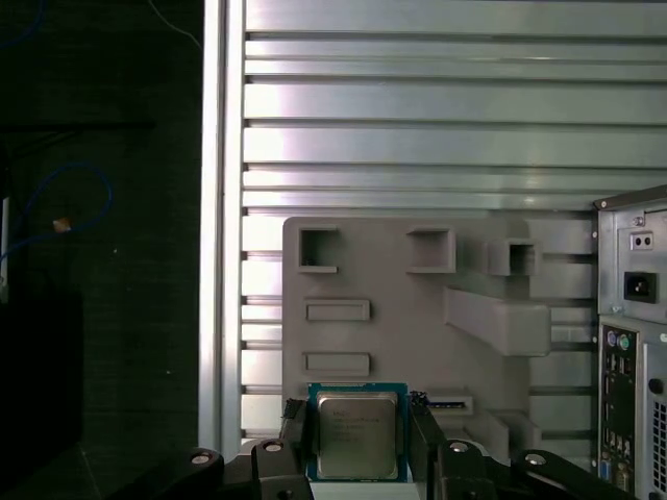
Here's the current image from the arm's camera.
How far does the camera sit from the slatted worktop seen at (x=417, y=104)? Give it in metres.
About 0.372 metres
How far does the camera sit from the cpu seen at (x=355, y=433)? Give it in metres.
About 0.143 metres
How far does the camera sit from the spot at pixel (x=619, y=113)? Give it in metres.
About 0.371 metres
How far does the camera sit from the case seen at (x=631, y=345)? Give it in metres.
About 0.321 metres
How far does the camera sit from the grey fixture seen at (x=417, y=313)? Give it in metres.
About 0.362 metres
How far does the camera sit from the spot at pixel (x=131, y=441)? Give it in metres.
About 1.204 metres
